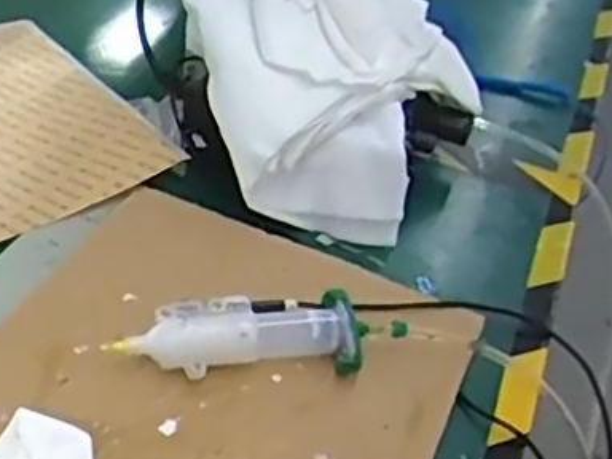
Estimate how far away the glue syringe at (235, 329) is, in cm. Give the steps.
Edge pixels: (102, 346), (363, 338)
Actual size ≈ 15.0 cm
Apparent size = √((363 − 102)² + (346 − 338)²) = 261 px
Focal length ≈ 930 px
Depth = focal length × actual size ÷ apparent size = 930 × 15.0 ÷ 261 = 53.4 cm
